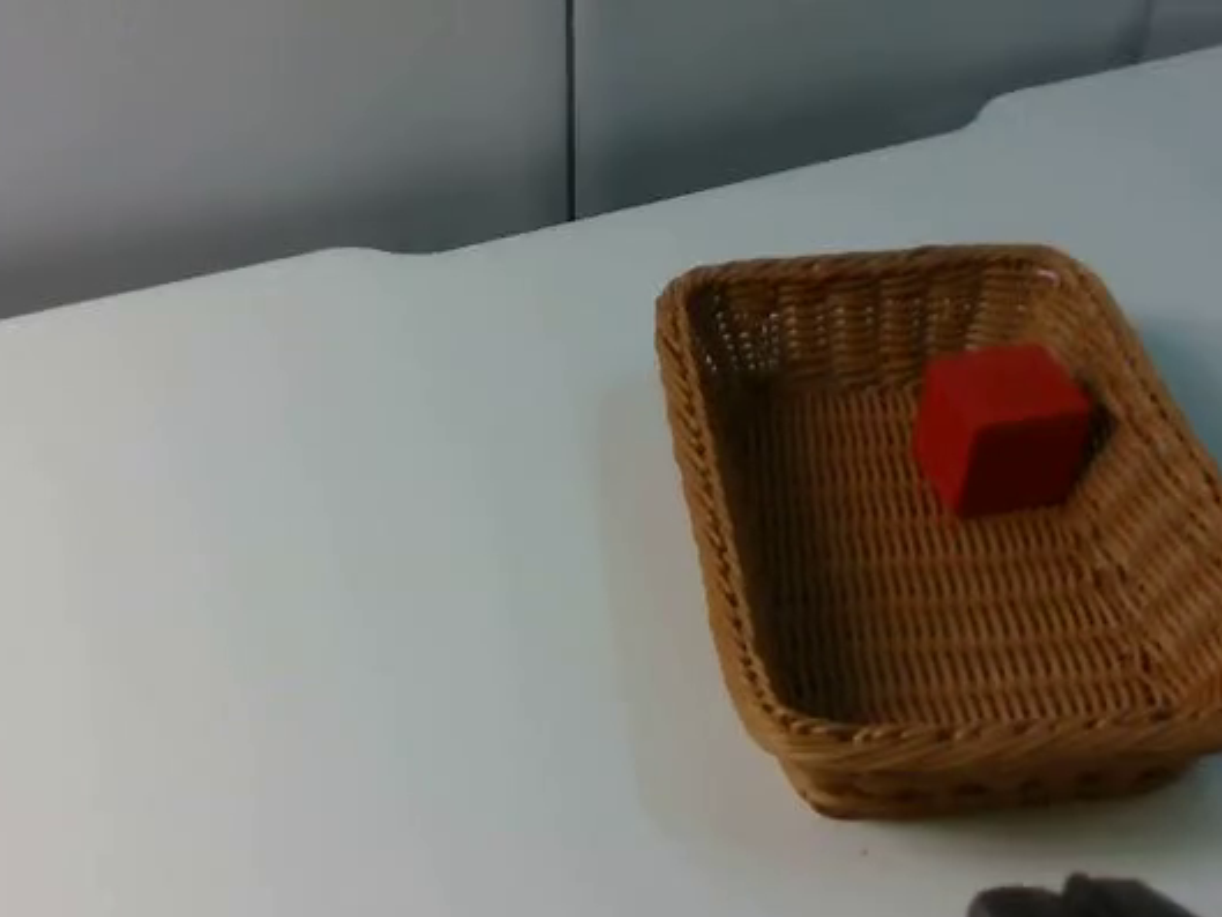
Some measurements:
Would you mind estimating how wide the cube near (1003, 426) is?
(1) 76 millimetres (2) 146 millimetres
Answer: 1
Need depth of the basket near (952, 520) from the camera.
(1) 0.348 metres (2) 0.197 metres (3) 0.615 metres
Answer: 3
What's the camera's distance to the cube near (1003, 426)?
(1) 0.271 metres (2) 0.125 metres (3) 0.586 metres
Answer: 3
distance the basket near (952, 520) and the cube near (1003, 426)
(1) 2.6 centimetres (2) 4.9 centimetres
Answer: 2
